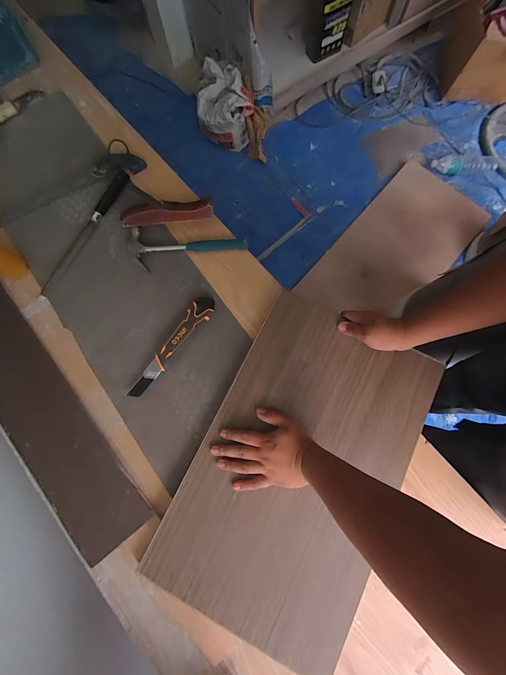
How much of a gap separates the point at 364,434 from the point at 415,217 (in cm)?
116.0

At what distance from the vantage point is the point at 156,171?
62.2 cm

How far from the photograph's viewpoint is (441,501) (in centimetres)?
48.1

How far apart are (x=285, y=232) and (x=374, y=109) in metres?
0.787

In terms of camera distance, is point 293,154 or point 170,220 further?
point 293,154

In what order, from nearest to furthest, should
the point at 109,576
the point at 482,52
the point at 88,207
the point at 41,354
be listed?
1. the point at 109,576
2. the point at 41,354
3. the point at 88,207
4. the point at 482,52

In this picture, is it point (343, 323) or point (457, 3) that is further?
point (457, 3)

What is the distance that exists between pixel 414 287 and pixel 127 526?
1.307m

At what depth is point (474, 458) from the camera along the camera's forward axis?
511 mm

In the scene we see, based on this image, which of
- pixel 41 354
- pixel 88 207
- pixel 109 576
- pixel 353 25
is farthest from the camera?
pixel 353 25

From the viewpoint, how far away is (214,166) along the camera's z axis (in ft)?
4.384

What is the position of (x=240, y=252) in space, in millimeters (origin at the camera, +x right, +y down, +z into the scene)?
(-25, -180, 576)

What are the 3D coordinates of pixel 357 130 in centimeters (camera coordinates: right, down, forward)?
(51.9, -102.9, 134.8)

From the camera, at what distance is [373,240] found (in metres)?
1.232

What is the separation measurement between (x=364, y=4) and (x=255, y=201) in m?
0.938

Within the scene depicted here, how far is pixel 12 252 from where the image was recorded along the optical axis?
22.42 inches

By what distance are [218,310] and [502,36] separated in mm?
1656

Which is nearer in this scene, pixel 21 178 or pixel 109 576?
pixel 109 576

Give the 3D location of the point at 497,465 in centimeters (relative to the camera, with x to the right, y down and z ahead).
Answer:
(42.2, 21.9, 46.7)

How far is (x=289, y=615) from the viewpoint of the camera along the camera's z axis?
1.432 ft

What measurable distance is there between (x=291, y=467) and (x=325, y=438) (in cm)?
8.1

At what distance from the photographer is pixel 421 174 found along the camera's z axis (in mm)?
1248

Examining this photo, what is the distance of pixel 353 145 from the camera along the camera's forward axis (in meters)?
1.337
